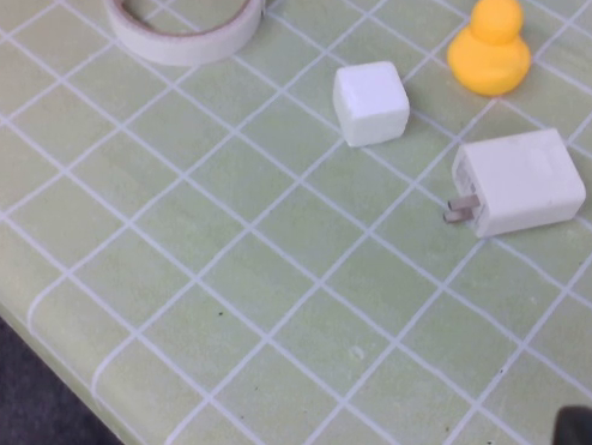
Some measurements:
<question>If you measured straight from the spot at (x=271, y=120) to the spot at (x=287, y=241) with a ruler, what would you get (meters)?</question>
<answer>0.080 m.</answer>
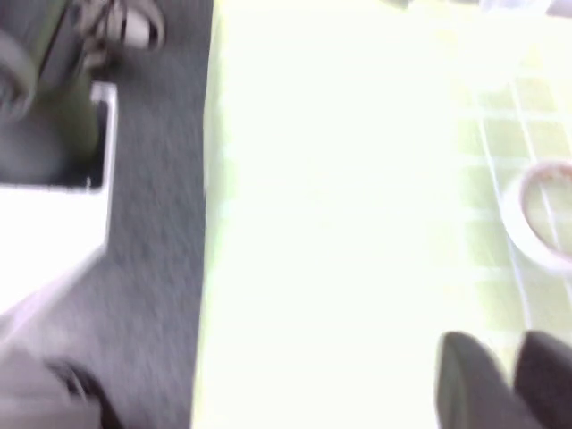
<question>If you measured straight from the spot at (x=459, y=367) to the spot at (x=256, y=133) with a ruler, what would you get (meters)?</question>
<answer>0.327 m.</answer>
